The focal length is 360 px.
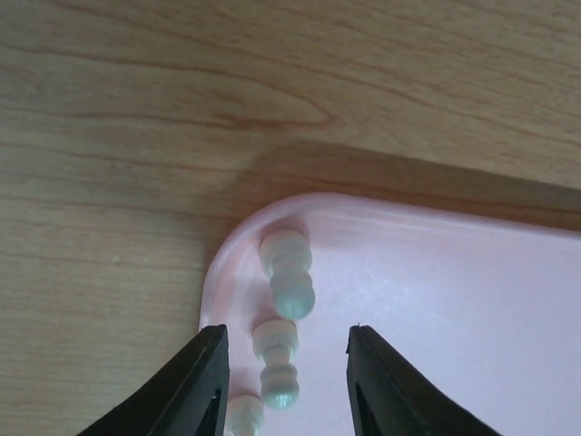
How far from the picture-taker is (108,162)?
0.10 metres

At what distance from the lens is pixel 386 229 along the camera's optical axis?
4.38 inches

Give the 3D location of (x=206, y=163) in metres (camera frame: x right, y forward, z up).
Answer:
(-0.023, 0.100, 0.016)

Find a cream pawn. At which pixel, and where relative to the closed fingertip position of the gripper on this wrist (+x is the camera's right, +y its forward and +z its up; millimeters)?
(277, 364), offset (-4, 14, -10)

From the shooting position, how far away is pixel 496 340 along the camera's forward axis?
0.14m

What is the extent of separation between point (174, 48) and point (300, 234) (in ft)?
0.20

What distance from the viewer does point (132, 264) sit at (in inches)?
4.41

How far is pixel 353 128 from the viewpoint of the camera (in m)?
0.10

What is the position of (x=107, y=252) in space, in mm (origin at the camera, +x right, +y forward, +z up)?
(-56, 109, -10)

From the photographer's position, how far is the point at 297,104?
0.313 ft

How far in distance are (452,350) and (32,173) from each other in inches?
6.14

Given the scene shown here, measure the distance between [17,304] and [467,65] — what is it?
6.08 inches

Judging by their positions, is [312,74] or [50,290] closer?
[312,74]

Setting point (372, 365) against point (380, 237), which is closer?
point (372, 365)

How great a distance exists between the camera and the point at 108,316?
12.0 centimetres

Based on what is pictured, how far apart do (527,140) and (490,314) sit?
0.215 ft

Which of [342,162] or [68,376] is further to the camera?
[68,376]

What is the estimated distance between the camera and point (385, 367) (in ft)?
0.22
